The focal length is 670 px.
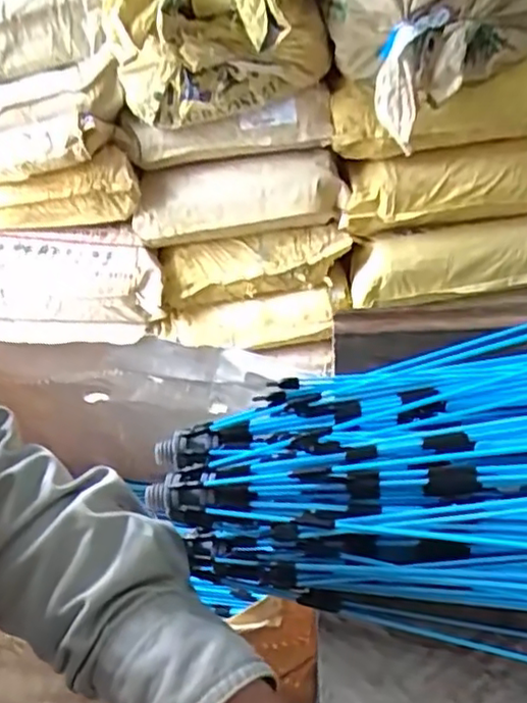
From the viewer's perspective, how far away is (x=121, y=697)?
0.269 meters

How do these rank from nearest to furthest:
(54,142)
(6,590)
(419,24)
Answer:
(6,590) → (419,24) → (54,142)

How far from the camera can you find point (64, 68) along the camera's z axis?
1.178 meters

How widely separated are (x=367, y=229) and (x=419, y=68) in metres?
0.291

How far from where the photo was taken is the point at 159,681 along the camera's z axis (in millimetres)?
265

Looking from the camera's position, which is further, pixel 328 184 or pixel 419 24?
pixel 328 184

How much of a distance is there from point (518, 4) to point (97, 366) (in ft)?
3.071

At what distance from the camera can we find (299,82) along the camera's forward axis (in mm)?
1172

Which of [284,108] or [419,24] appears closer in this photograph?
[419,24]

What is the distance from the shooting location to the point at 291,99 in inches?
47.03

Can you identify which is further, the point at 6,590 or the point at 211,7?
the point at 211,7

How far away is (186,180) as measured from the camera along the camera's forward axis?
1.280 m

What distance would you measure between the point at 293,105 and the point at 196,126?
17.0 centimetres

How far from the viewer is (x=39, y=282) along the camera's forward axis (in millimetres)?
1326

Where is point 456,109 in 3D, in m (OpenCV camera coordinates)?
(0.331, -0.410, 1.222)

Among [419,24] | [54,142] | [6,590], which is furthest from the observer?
[54,142]

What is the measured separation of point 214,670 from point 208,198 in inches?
42.91

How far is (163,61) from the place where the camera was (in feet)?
3.677

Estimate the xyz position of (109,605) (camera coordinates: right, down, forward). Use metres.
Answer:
(-0.069, 0.114, 0.286)

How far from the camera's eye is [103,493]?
0.333m

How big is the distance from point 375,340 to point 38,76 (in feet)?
3.287

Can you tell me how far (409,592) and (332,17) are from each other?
3.402 ft

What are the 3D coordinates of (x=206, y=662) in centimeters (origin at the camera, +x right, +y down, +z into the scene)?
(-2.5, 13.3, 27.1)
